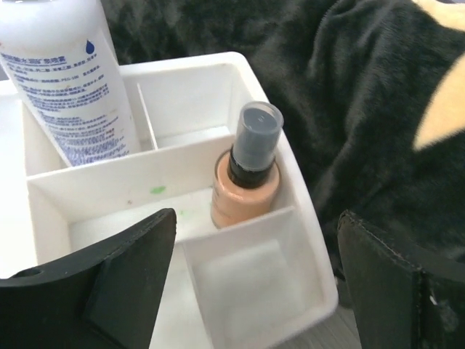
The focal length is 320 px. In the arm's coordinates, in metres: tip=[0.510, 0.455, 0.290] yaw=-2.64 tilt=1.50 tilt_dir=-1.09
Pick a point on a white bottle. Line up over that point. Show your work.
White bottle: at (45, 35)
Going straight down, the gripper lands at: (238, 261)
Offset right in the image ~ -0.086 m
Offset up in the image ~ 0.036 m
Image right, in the arm's axes = (cos(yaw), sin(yaw)) = (cos(-2.64), sin(-2.64)) = (-0.877, -0.481)
Image up, in the arm's axes = (-sin(yaw), cos(yaw)) = (0.481, -0.877)
Move = offset right * image right + offset up * image up = -0.086 * (-0.877, -0.481) + 0.036 * (0.481, -0.877) = (0.093, 0.010) m
New position = tip + move = (0.510, 0.455) + (0.093, 0.010) = (0.603, 0.465) m
Length of the move = sqrt(0.093**2 + 0.010**2) = 0.094 m
Lined up before the move (within 0.02 m)? 0.094 >= 0.02, so no
